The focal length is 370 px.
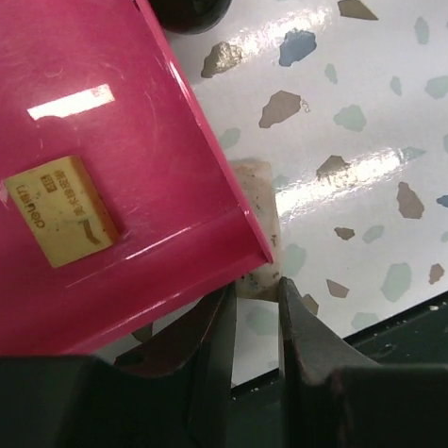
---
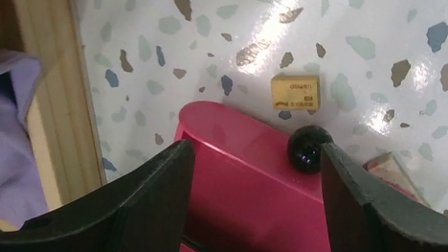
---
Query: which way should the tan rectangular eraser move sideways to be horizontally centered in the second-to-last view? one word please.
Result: right
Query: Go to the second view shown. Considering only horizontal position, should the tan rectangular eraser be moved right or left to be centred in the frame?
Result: left
